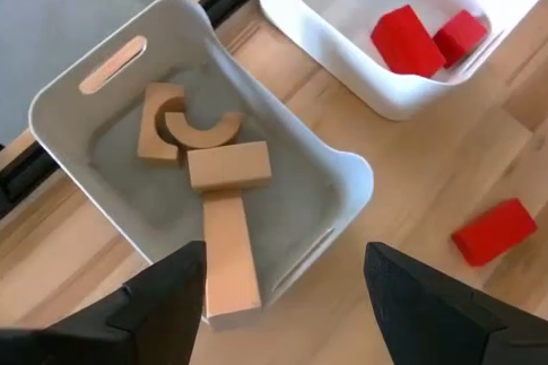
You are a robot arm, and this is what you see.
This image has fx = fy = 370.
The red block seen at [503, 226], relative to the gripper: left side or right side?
right
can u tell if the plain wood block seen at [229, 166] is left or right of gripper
left
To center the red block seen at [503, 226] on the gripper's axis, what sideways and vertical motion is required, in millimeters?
right 188 mm and down 68 mm
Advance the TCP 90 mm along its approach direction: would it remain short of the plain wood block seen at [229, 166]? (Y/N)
Y
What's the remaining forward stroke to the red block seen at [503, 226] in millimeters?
173 mm
